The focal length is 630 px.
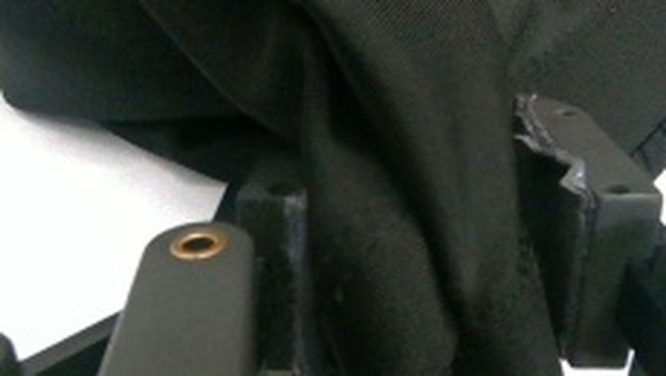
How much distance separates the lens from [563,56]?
0.10m

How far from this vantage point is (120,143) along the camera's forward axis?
10.6 cm

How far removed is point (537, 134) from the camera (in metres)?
0.08

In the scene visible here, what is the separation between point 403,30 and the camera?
0.228 ft

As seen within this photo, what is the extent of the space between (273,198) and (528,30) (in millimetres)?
52

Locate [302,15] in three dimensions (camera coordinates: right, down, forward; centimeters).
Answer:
(-0.3, -2.0, 7.4)

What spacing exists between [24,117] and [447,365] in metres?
0.08

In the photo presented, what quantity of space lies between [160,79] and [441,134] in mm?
43

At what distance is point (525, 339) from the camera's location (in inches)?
2.64

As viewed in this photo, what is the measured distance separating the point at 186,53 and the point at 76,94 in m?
0.02

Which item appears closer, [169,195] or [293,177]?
[293,177]

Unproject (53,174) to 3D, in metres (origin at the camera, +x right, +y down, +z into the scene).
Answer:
(-0.044, -0.002, 0.104)

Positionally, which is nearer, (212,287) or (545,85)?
(212,287)

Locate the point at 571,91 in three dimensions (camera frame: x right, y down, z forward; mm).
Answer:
(37, -15, 96)

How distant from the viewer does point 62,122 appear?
4.26 inches

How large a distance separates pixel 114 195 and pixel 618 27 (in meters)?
0.09

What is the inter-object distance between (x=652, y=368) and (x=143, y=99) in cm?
7.5

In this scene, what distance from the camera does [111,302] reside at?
0.318ft

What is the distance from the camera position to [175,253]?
67mm

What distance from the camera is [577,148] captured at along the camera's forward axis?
7.4cm

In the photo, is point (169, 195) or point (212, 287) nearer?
point (212, 287)
